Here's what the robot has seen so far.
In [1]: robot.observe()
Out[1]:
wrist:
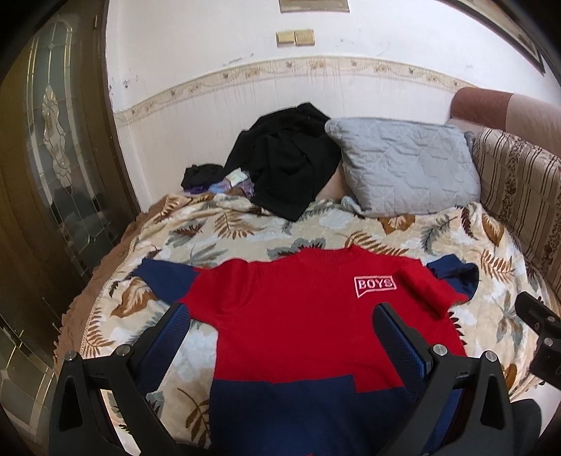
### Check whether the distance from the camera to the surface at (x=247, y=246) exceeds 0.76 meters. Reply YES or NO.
NO.

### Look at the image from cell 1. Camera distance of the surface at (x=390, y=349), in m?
0.083 meters.

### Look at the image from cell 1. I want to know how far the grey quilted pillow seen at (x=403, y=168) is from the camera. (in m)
0.562 meters.

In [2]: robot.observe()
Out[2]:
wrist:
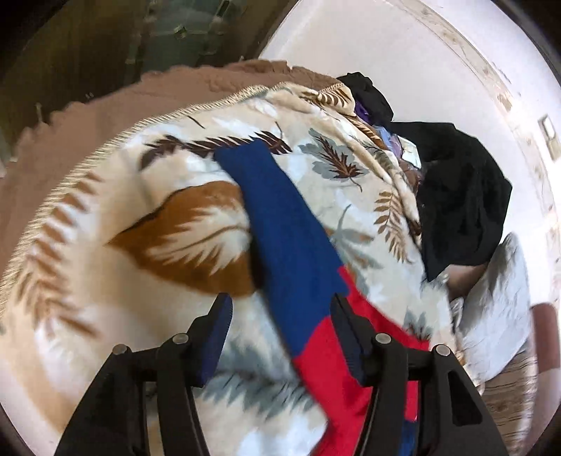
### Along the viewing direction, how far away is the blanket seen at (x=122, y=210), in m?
0.131 meters.

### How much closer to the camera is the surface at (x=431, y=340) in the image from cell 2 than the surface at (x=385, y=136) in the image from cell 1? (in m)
0.246 meters.

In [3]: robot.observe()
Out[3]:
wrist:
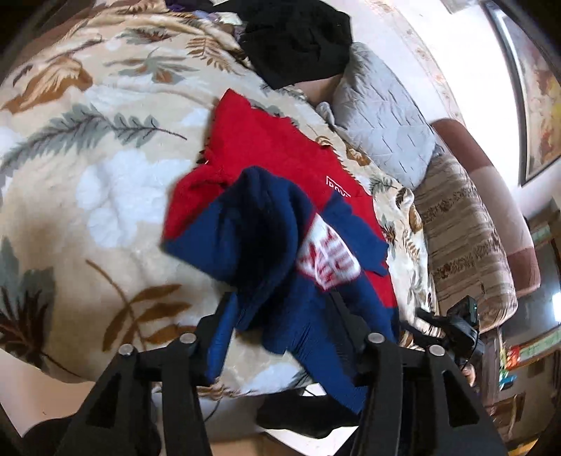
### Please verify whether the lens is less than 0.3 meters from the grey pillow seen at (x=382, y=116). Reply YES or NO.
NO.

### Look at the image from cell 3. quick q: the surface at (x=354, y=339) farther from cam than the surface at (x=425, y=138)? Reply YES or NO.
NO.

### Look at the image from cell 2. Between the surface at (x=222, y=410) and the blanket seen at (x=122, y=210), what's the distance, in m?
0.167 meters.

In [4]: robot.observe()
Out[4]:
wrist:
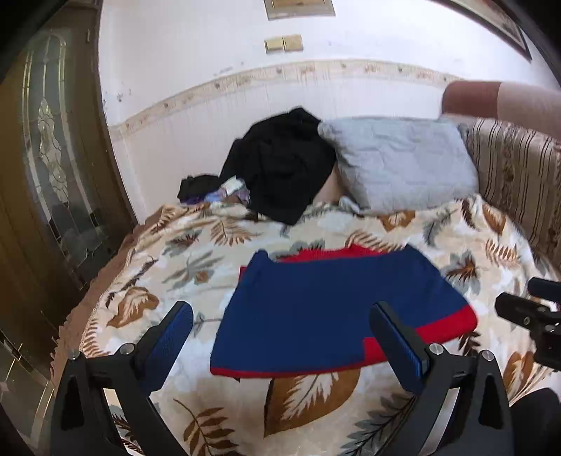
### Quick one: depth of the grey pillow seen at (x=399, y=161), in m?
0.559 meters.

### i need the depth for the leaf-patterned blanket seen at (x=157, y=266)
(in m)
0.525 meters.

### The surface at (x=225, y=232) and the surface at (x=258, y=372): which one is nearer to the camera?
The surface at (x=258, y=372).

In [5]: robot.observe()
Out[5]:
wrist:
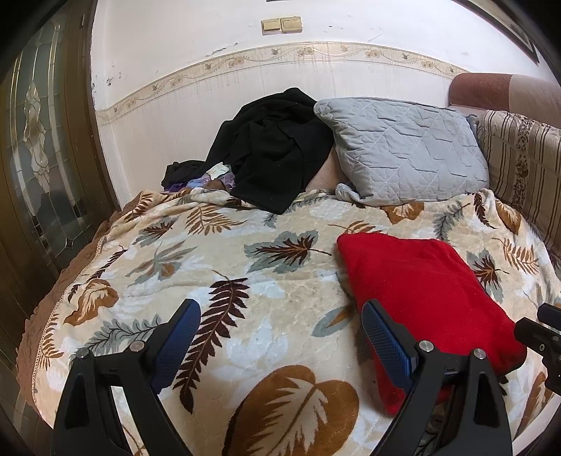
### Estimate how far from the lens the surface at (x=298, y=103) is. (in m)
0.662 meters.

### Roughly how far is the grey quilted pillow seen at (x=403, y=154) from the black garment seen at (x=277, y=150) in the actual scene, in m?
0.348 meters.

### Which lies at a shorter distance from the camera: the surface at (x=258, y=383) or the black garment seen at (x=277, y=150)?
The surface at (x=258, y=383).

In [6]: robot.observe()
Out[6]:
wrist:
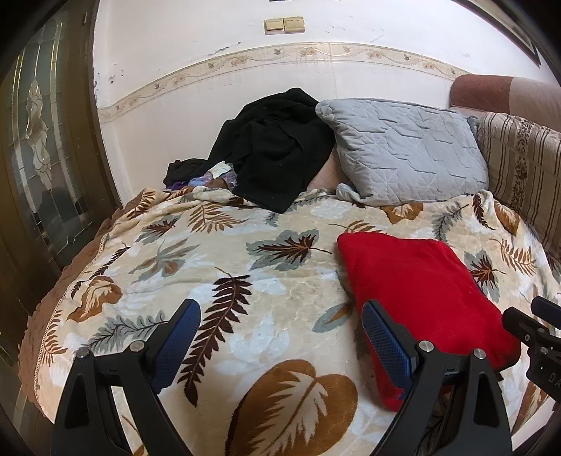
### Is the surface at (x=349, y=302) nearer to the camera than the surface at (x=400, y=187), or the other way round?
The surface at (x=349, y=302).

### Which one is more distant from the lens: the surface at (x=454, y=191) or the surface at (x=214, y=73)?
The surface at (x=214, y=73).

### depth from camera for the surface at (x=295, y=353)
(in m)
0.222 meters.

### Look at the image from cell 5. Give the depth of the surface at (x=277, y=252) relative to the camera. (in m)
0.388 meters.

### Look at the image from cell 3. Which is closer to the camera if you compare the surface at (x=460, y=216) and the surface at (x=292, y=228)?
The surface at (x=292, y=228).

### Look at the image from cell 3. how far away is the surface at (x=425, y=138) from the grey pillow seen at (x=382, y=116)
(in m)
0.329 meters.

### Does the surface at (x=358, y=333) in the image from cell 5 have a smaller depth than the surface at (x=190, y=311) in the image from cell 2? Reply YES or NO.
NO.

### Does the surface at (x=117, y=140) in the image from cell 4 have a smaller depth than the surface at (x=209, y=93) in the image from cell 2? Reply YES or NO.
NO.

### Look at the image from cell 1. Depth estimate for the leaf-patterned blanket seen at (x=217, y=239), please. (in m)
0.577 meters.

